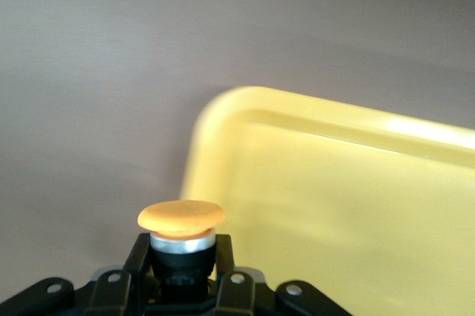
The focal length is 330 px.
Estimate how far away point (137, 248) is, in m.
0.14
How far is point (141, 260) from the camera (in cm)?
13.2
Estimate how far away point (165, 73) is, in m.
0.24
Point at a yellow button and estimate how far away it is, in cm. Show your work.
Location: (180, 220)
Edges: (137, 219), (223, 219)
Size in the image = 223 - 137 = 86 px
Physical size ≈ 3.9 cm
Distance = focal length × physical size / size in the image = 330 × 3.9 / 86 = 15.0 cm
